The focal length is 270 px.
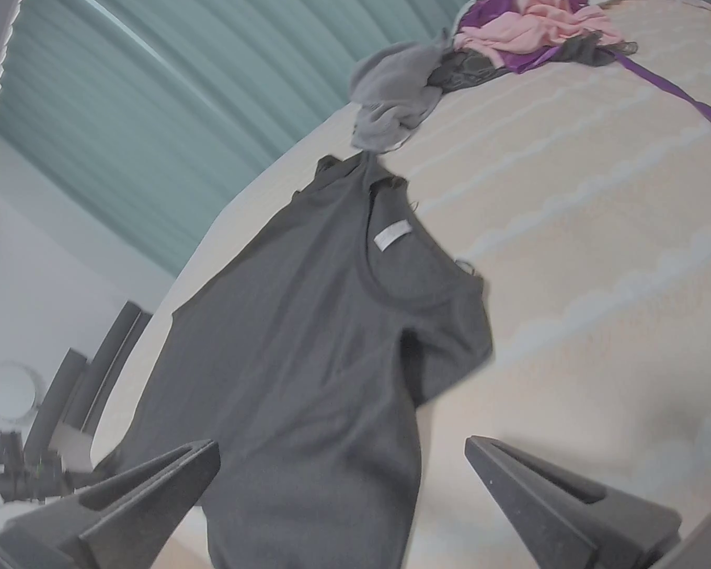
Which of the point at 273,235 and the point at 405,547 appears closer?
the point at 405,547

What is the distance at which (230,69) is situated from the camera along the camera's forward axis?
1.228 meters

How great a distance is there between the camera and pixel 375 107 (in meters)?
0.353

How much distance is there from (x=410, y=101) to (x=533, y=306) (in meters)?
0.387

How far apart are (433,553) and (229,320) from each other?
0.343 metres

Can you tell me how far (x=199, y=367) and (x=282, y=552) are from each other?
0.912 ft

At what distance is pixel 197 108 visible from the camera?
1368 millimetres

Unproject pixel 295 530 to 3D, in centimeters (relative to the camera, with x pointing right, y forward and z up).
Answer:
(-3.2, 11.4, -13.7)

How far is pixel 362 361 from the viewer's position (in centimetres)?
17.2

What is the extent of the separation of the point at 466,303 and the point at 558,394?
6.9 cm

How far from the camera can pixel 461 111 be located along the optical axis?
0.331 metres

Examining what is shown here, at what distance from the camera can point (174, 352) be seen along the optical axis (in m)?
0.436

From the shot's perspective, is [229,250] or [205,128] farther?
[205,128]

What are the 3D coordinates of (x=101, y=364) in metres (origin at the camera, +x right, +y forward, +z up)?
(-1.962, 1.511, -0.582)

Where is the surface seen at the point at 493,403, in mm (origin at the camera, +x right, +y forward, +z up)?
(64, 111, -53)

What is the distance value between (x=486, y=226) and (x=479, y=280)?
2.01 inches

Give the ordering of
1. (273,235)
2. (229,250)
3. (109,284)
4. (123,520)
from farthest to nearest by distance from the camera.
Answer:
(109,284), (229,250), (273,235), (123,520)

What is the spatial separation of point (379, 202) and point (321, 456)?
231 mm

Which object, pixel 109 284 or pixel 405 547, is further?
pixel 109 284

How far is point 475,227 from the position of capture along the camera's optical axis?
0.614 feet

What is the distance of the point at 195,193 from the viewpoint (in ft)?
5.958

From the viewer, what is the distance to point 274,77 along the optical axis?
50.68 inches

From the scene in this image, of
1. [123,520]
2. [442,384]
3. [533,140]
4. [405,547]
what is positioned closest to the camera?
[123,520]
